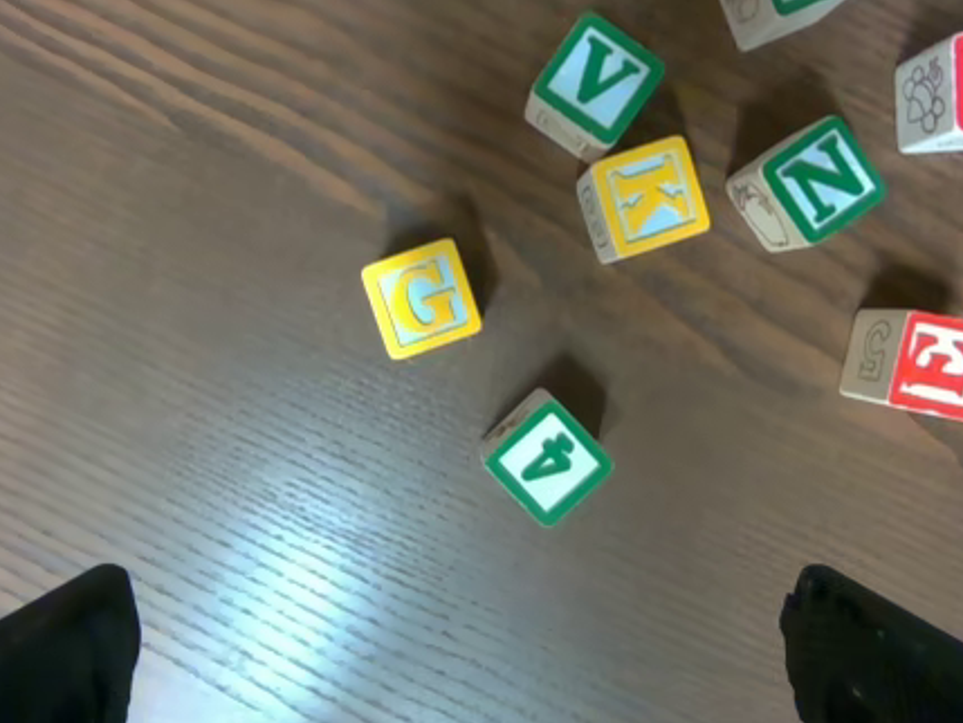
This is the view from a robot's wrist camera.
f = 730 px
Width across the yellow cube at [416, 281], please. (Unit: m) My estimate is 0.029 meters.
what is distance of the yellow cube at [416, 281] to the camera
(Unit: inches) I'd say 8.7 inches.
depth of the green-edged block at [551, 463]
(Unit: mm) I'd say 225 millimeters.
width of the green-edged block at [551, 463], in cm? About 3.0 centimeters across.
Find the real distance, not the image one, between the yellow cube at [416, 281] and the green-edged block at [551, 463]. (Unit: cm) Just about 6.9 centimeters.
